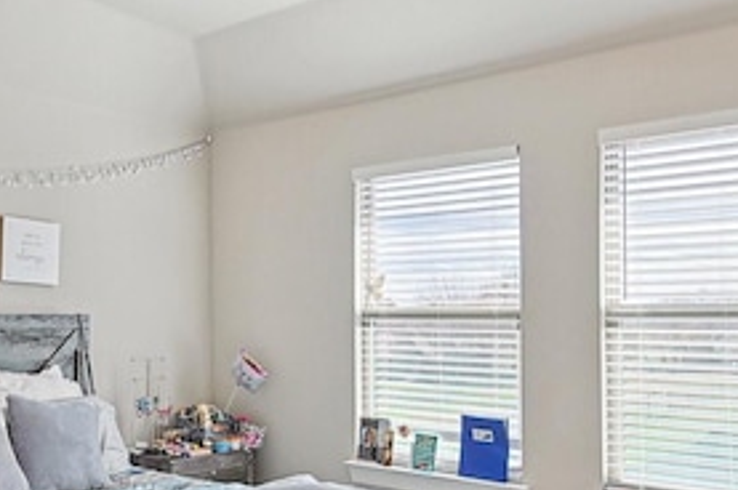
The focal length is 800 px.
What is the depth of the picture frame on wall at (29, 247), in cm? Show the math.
Opposite edges: (29, 217), (29, 285)
Actual size: about 32.4 cm
Size in pixels = 285 - 217 = 68 px
Distance from the camera = focal length * actual size / size in pixels = 800 * 32.4 / 68 = 381.2 cm
